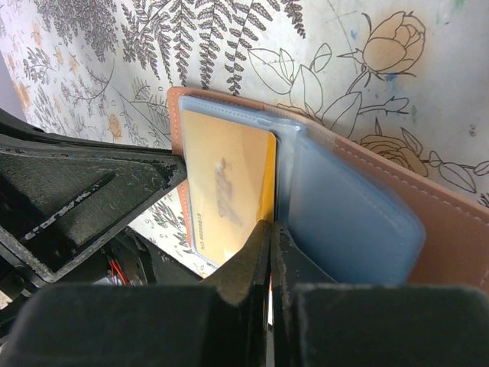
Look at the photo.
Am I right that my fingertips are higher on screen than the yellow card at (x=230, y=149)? No
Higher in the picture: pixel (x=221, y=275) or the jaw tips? The jaw tips
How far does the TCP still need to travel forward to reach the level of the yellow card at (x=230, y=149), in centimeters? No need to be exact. 2 centimeters
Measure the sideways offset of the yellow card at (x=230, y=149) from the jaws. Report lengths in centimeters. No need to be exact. Left 2 centimeters
